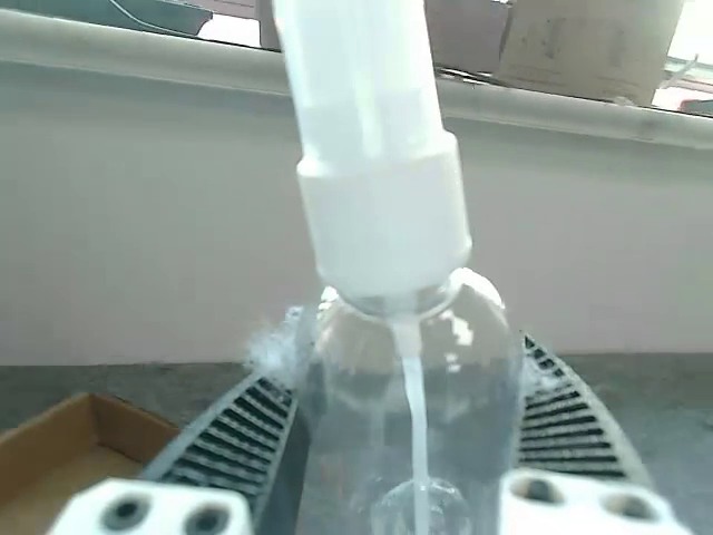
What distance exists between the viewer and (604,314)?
21.95 inches

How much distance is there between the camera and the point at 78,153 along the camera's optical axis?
377mm

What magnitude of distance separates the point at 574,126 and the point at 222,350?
37.5 centimetres

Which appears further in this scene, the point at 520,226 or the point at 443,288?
the point at 520,226

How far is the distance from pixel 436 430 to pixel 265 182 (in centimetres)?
34.3

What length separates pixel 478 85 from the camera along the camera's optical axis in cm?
39.6

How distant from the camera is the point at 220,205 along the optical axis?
0.416 m

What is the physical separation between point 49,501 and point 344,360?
0.962ft

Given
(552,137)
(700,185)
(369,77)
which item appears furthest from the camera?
(700,185)

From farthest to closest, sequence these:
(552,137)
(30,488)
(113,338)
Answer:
(552,137), (113,338), (30,488)

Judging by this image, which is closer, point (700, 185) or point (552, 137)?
point (552, 137)

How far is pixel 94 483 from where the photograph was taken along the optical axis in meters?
0.319

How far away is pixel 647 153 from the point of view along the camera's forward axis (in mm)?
498

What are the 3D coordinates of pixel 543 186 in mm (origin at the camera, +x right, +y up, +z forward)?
(180, 77, 485)

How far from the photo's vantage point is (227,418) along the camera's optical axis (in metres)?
0.100

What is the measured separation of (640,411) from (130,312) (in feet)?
1.522

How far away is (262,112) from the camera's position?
1.306 feet

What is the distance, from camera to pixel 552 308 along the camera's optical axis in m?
0.538

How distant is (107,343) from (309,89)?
41.3 cm

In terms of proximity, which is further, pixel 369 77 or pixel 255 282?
pixel 255 282

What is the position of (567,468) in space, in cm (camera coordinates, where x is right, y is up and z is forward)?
(3.6, -3.5, 8.6)

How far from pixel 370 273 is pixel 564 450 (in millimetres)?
47

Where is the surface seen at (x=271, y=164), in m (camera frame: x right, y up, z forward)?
(-0.070, 0.084, 0.415)
